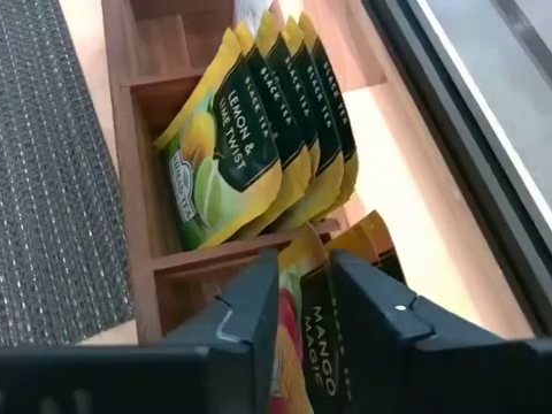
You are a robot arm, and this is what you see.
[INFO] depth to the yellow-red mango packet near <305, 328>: 11 cm
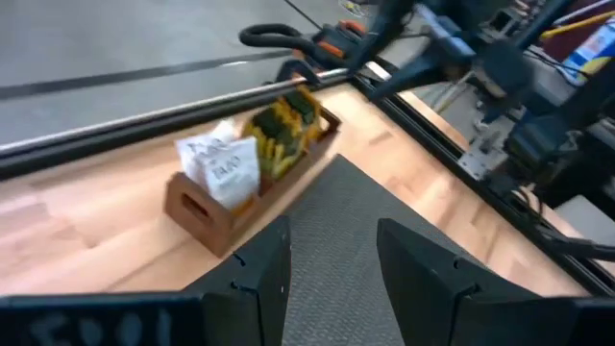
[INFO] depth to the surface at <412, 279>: 8 cm
